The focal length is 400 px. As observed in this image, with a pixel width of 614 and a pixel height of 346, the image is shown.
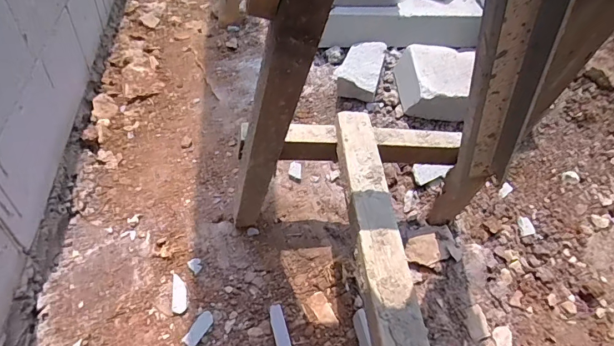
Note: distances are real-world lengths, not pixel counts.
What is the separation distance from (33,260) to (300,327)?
0.527 metres

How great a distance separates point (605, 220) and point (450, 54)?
557 millimetres

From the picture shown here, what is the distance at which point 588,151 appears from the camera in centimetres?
107.9

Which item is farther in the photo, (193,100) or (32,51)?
(193,100)

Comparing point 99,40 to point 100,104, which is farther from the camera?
point 99,40

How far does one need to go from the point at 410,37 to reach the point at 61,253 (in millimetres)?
1045

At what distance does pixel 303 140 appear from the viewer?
730mm

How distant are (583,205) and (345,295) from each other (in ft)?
2.148

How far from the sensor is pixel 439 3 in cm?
121.0

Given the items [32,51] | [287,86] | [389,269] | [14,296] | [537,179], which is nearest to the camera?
[287,86]

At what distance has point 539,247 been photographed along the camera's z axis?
93.5 cm

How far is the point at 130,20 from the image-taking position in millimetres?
1474

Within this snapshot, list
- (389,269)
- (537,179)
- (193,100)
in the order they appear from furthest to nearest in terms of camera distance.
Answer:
(193,100) → (537,179) → (389,269)

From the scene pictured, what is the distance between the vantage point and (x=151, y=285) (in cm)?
78.1

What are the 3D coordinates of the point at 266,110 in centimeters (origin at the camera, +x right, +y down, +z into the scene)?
(-5.6, -8.5, 54.6)

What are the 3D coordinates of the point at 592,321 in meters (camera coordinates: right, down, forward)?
(0.611, 0.318, 0.860)

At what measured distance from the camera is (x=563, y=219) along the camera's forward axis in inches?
38.34

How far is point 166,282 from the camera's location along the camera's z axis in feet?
2.565

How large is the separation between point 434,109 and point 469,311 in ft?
1.592

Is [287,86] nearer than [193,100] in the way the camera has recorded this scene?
Yes

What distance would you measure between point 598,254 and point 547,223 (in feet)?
0.426

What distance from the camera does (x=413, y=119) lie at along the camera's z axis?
41.52 inches

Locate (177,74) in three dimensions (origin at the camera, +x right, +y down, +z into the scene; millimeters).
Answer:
(-414, -317, 1287)
